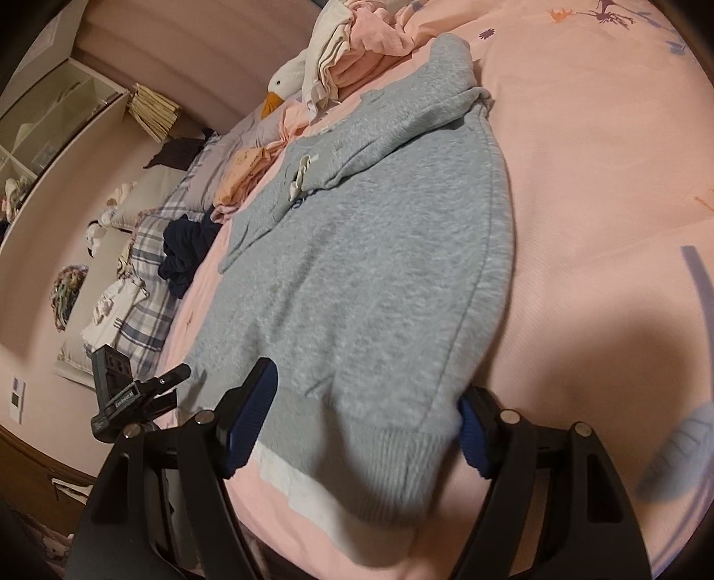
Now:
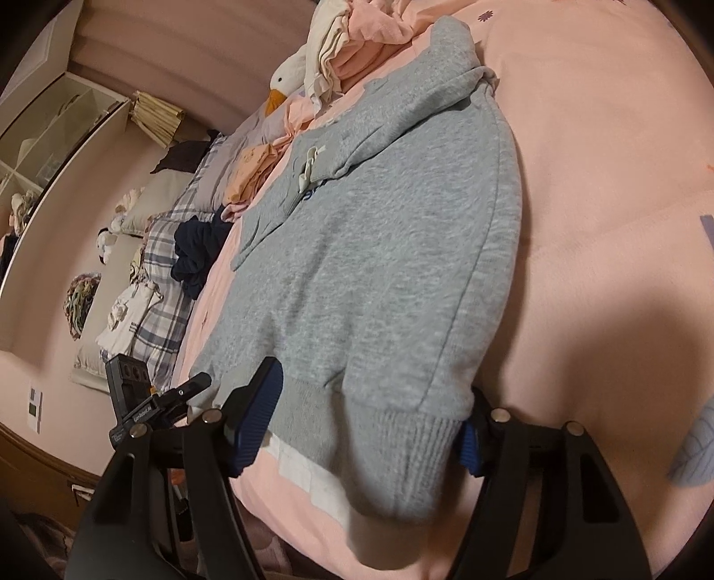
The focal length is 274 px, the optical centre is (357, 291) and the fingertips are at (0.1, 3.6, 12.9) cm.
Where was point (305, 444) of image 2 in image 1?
[286, 449]
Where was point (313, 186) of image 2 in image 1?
[303, 195]
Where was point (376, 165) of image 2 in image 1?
[367, 179]
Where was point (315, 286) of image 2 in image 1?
[301, 296]
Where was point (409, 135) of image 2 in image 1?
[401, 152]
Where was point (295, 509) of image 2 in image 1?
[275, 513]
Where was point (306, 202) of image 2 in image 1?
[296, 211]
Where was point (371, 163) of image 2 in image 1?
[362, 177]
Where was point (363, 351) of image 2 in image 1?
[351, 366]
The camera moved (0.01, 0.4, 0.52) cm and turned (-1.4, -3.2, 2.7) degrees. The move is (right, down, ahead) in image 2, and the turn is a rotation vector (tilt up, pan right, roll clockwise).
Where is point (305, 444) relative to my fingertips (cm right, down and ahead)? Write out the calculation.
Same point in image 1: (286, 449)
Lens distortion: too large to triangulate
Depth: about 12.9 cm
Right of the camera: about -2.8 cm
Down from the camera: about 8.2 cm
From the fingertips = (right, down, depth) - fingertips = (-2.8, 8.2, 12.9) - (0.1, 3.6, 12.9) = (-2.9, 4.6, 0.0) cm
Between the fingers? no
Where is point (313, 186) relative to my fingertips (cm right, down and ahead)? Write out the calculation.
Same point in image 1: (303, 195)
Lens distortion: small
With the camera's turn undone = (303, 195) rotated by (1.4, 3.2, -2.7) degrees = (314, 191)
Parallax in y = 191 - 186 = 5 px, too small to triangulate
Depth: about 31.5 cm
Right of the camera: about -5.5 cm
Down from the camera: about -12.8 cm
From the fingertips = (right, down, depth) - fingertips = (-5.5, -12.8, 31.5) - (0.1, 3.6, 12.9) = (-5.6, -16.4, 18.6) cm
Between the fingers? no
